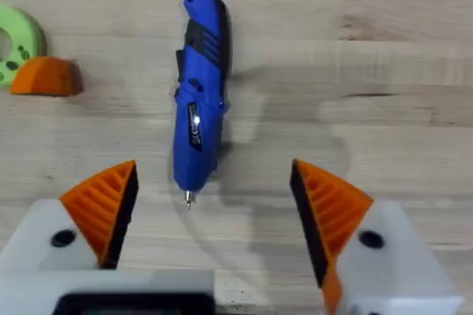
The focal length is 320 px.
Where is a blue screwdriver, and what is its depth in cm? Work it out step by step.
Location: (201, 97)
Endpoints: (175, 102), (226, 104)
Apparent size = sqrt((226 - 175)**2 + (104 - 102)**2) = 51 px
Physical size ~ 5.3 cm
Distance from the camera = focal length * physical size / apparent size = 320 * 5.3 / 51 = 33.3 cm
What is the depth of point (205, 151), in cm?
33.5
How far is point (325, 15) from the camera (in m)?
0.348
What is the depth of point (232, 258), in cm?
39.5
